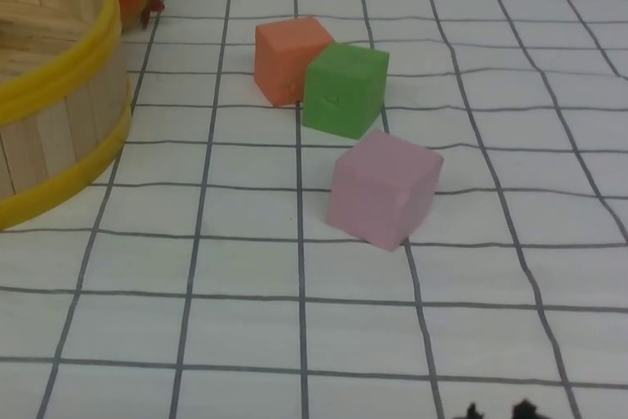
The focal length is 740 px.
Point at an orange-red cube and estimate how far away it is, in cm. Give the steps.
Position in the image: (293, 41)
Endpoints: (294, 19), (294, 103)
Apparent size = 103 − 19 = 84 px
Physical size ≈ 4.6 cm
Distance from the camera = focal length × physical size ÷ apparent size = 740 × 4.6 ÷ 84 = 40.5 cm
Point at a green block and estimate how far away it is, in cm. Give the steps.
Position in the image: (344, 95)
Endpoints: (336, 134), (353, 45)
Apparent size = √((353 − 336)² + (134 − 45)²) = 91 px
Physical size ≈ 4.7 cm
Distance from the camera = focal length × physical size ÷ apparent size = 740 × 4.7 ÷ 91 = 38.2 cm
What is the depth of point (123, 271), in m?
0.33
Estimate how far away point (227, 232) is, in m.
0.34
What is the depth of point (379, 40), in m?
0.48
